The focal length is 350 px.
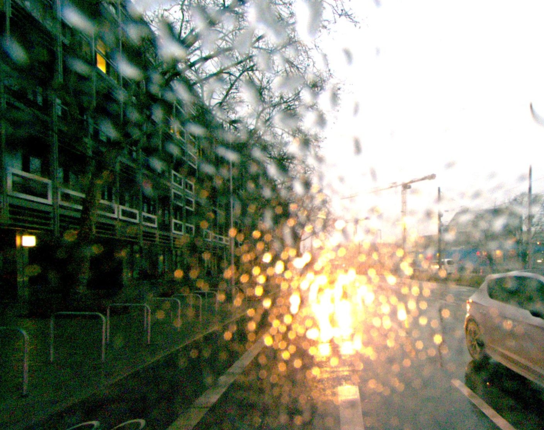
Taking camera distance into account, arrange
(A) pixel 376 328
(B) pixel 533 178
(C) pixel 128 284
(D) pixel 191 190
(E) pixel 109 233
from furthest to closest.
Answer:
(D) pixel 191 190 → (C) pixel 128 284 → (E) pixel 109 233 → (B) pixel 533 178 → (A) pixel 376 328

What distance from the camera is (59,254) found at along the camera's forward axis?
25093 millimetres

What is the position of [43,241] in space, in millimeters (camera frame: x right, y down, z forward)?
(-13070, 1841, 24011)

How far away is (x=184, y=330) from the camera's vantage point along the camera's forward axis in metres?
10.1

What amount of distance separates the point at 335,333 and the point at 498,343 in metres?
5.00

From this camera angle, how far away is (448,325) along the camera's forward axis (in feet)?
27.6

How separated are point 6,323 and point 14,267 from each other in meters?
7.60

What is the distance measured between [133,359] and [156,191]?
22.7 metres

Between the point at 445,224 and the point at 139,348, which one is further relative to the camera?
the point at 445,224

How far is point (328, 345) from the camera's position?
7247 millimetres

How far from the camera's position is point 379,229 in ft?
215

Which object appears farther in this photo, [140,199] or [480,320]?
[140,199]

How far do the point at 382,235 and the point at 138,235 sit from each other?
4961 centimetres

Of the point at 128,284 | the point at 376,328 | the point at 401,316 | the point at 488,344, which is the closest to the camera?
the point at 488,344

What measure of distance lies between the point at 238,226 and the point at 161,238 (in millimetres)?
27056

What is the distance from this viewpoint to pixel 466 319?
503 centimetres

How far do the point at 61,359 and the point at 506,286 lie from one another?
7.99 meters

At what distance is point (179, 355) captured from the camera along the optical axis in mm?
7477

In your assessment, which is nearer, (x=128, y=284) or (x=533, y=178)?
(x=533, y=178)

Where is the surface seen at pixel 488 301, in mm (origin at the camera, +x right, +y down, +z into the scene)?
(3246, 1253, 4624)

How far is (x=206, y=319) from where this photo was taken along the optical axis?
40.1 ft

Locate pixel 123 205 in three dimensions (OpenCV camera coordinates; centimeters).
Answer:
(-949, -38, 2640)

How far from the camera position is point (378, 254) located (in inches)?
2687
